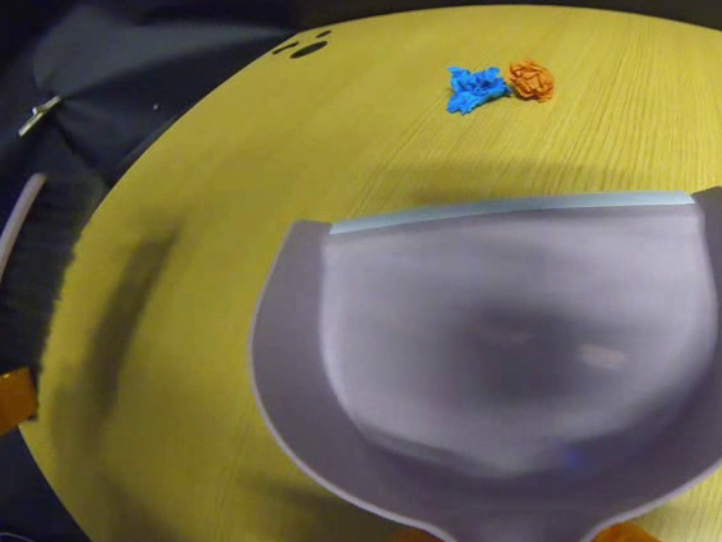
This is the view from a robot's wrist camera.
| estimated depth of the spot at pixel (524,399) (centimetres) | 13 |
| the spot at pixel (293,389) distance from lens (centimetres) | 15 |
| distance from the spot at pixel (591,239) to the dustpan at (522,336) (centimetres) | 6 |
| measured depth of the spot at pixel (257,422) (centimetres) | 18 |
| range the spot at pixel (524,399) to the spot at pixel (293,389) (centimetres) | 9 |
